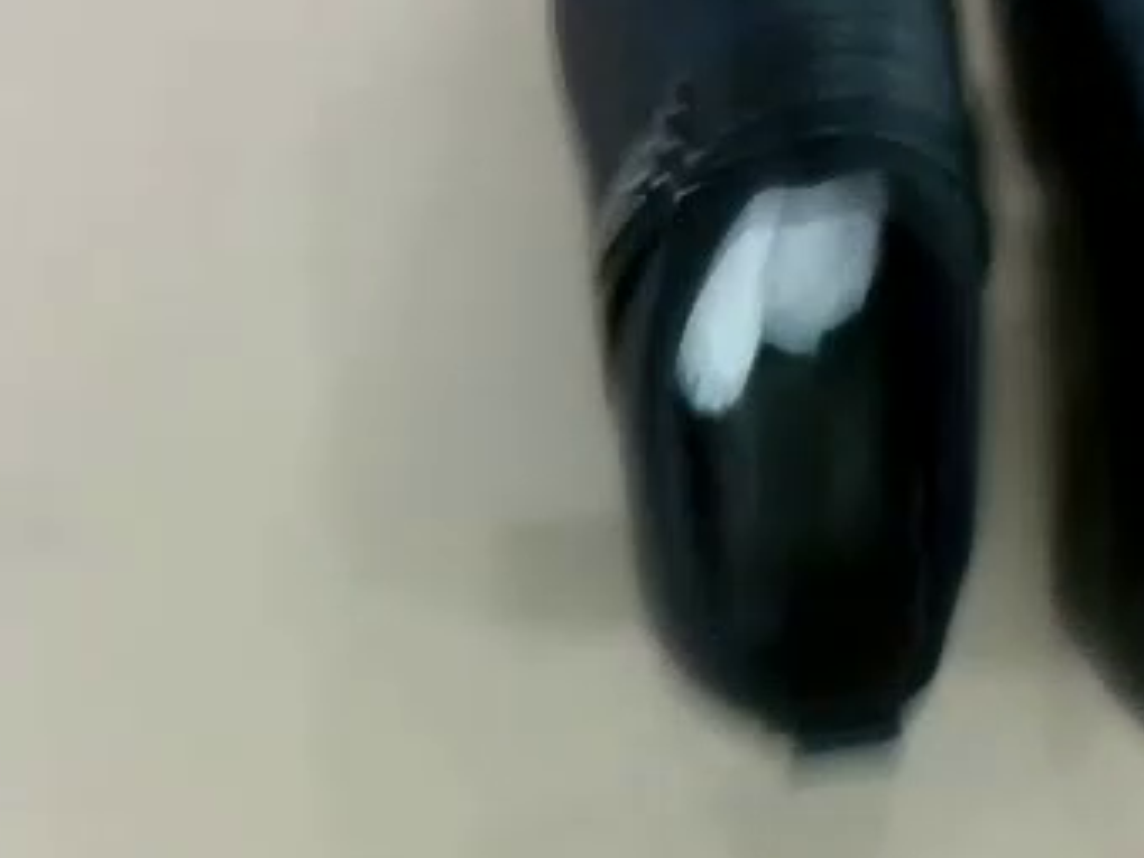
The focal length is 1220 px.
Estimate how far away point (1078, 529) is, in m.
0.313
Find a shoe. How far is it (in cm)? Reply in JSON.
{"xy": [758, 35], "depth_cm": 21.5}
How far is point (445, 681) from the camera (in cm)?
33.0
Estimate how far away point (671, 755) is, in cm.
34.0
